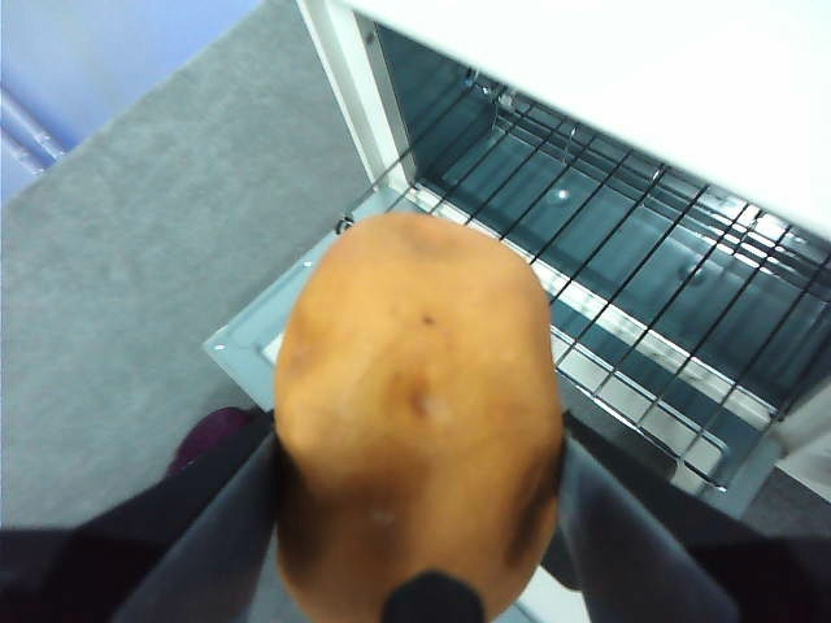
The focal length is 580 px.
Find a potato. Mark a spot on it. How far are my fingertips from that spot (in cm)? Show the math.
Where the fingertips would meet: at (425, 422), depth ≈ 13.4 cm
Potato: at (420, 418), depth ≈ 9.7 cm
Ahead = object depth - fingertip depth = 9.7 - 13.4 = -3.7 cm
Right of the fingertips ≈ -0.1 cm
Down from the fingertips ≈ -0.8 cm
Distance = √(ahead² + right² + down²) = √((-3.7)² + (-0.1)² + (-0.8)²) = 3.8 cm
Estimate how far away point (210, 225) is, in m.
0.48
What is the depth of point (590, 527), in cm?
11.0
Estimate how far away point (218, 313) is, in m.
0.44
